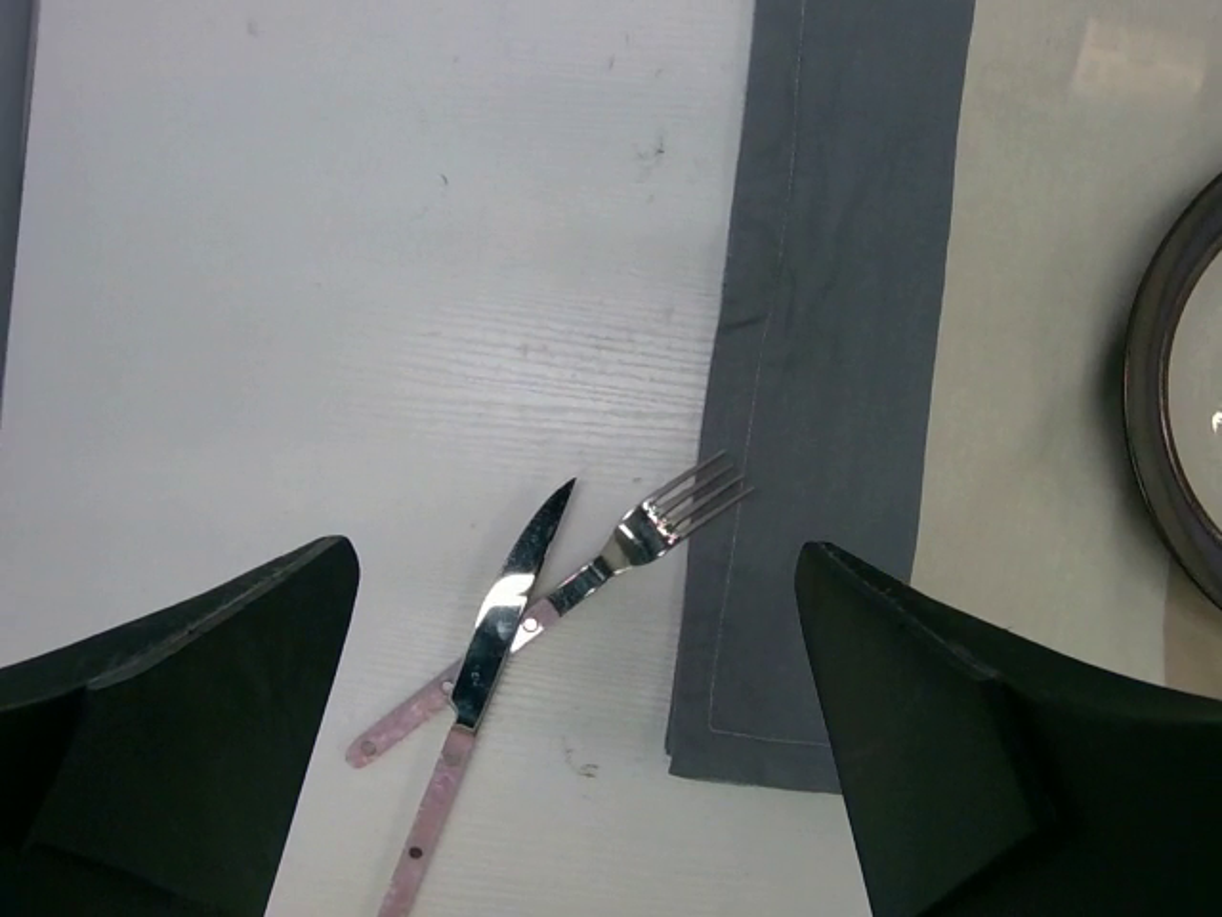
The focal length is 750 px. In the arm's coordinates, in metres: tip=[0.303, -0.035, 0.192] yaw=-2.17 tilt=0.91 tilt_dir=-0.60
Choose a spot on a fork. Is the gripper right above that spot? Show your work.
Fork: at (659, 520)
Going straight down, the gripper lands at: (595, 520)
Gap right in the image ≈ 0.027 m
Gap up in the image ≈ 0.001 m
Image right, in the arm's axes = (cos(yaw), sin(yaw)) = (cos(-2.17), sin(-2.17)) = (-0.564, -0.826)
Image up, in the arm's axes = (-sin(yaw), cos(yaw)) = (0.826, -0.564)
Move = gap right * image right + gap up * image up = 0.027 * (-0.564, -0.826) + 0.001 * (0.826, -0.564) = (-0.014, -0.023) m
Target = tip + move = (0.303, -0.035) + (-0.014, -0.023) = (0.289, -0.058) m
Distance to move = sqrt((-0.014)^2 + (-0.023)^2) = 0.027 m
Lined up (within 0.02 m)? 0.027 >= 0.02, so no
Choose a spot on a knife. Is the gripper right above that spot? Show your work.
Knife: at (501, 640)
Going straight down, the gripper lands at: (595, 520)
Gap right in the image ≈ -0.041 m
Gap up in the image ≈ -0.052 m
Image right, in the arm's axes = (cos(yaw), sin(yaw)) = (cos(-2.17), sin(-2.17)) = (-0.564, -0.826)
Image up, in the arm's axes = (-sin(yaw), cos(yaw)) = (0.826, -0.564)
Move = gap right * image right + gap up * image up = -0.041 * (-0.564, -0.826) + (-0.052) * (0.826, -0.564) = (-0.020, 0.063) m
Target = tip + move = (0.303, -0.035) + (-0.020, 0.063) = (0.283, 0.028) m
Distance to move = sqrt((-0.020)^2 + 0.063^2) = 0.066 m
Lined up (within 0.02 m)? 0.066 >= 0.02, so no
